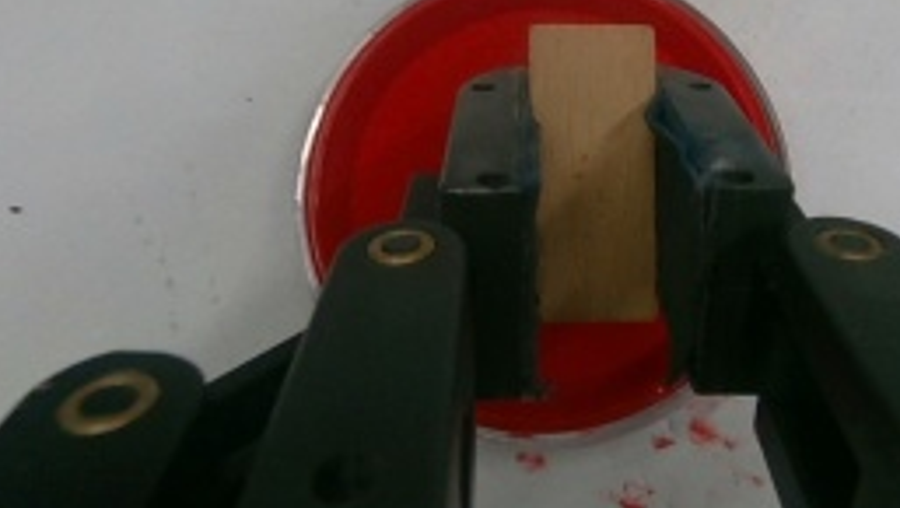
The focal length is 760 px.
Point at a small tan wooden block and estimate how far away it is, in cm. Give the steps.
Position in the image: (590, 57)
Opposite edges: (591, 25), (595, 319)
Apparent size = √((595 - 591)² + (319 - 25)²) = 294 px
Physical size ≈ 4.0 cm
Distance from the camera = focal length · physical size / apparent size = 760 · 4.0 / 294 = 10.3 cm
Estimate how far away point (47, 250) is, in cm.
13.9
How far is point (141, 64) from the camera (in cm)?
14.5
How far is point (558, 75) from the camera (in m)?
0.103
